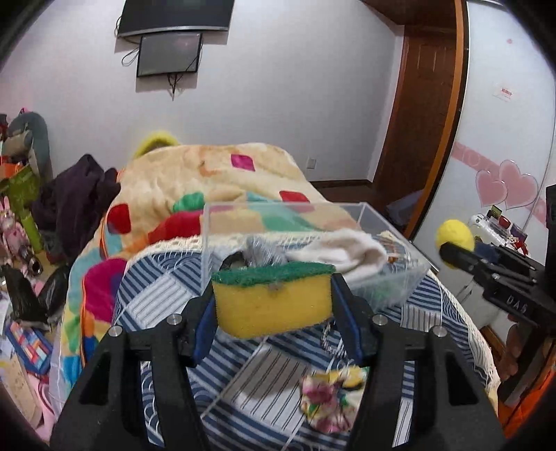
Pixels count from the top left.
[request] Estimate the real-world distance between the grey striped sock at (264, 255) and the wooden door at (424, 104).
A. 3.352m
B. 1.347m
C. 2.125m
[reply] C
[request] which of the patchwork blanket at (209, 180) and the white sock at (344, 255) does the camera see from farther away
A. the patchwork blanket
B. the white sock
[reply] A
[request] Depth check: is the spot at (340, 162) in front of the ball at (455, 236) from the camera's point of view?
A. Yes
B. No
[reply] B
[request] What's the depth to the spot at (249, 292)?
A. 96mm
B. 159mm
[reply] A
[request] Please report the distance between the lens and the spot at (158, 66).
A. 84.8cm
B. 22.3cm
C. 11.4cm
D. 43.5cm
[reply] A
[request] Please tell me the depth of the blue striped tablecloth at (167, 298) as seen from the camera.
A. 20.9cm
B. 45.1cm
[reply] A
